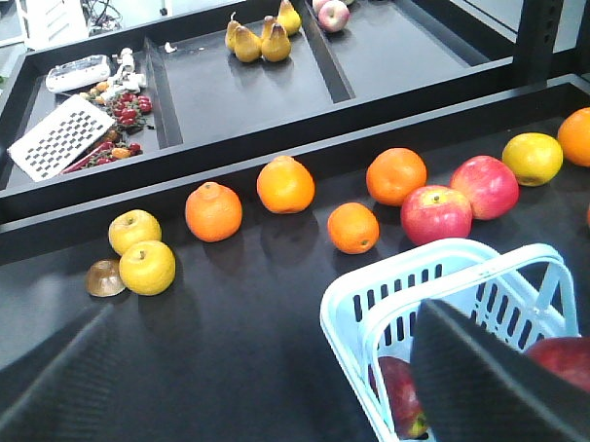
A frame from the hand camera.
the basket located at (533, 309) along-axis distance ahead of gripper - 27.6 cm
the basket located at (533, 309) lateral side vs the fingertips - Right
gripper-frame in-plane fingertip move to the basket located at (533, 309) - 24.6 cm to the right, then 17.2 cm down
